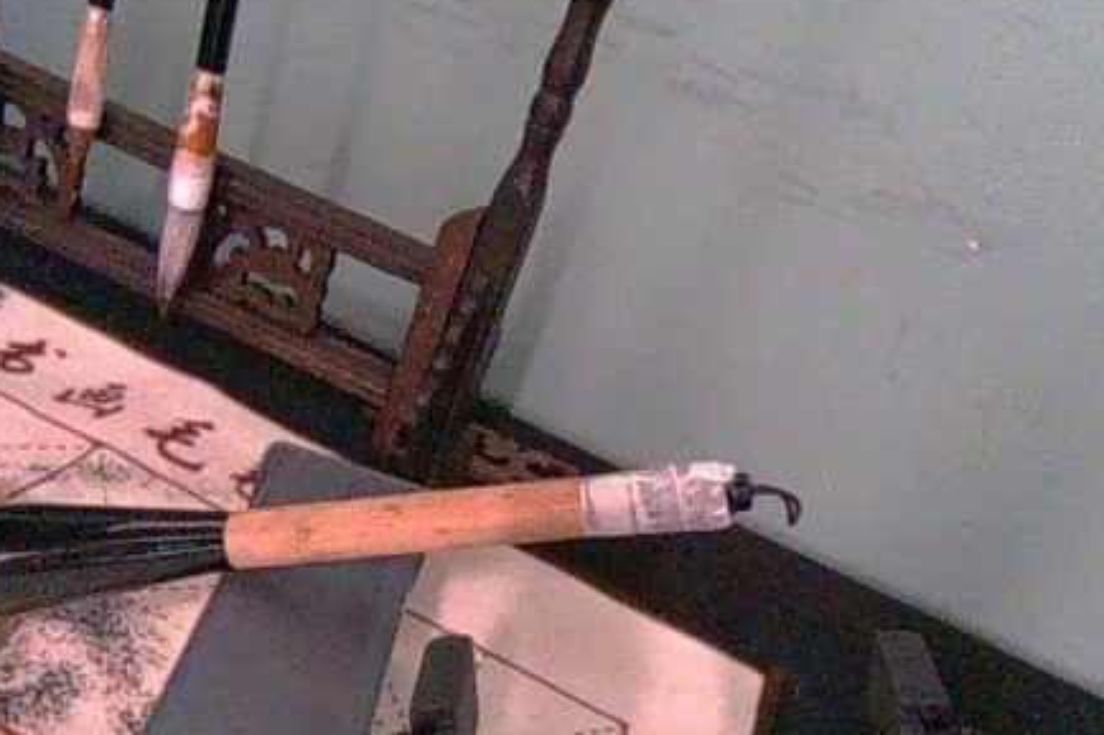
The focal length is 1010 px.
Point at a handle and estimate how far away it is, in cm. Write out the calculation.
Position in the image: (672, 499)
Endpoints: (223, 537), (728, 495)
Apparent span = √((728 − 223)² + (537 − 495)²) = 507 px
Physical span ≈ 11.0 cm
Depth = focal length × physical span / apparent span = 1010 × 11.0 / 507 = 21.9 cm
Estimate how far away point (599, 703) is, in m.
0.322
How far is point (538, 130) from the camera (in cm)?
29.2
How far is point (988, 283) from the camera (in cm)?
38.8
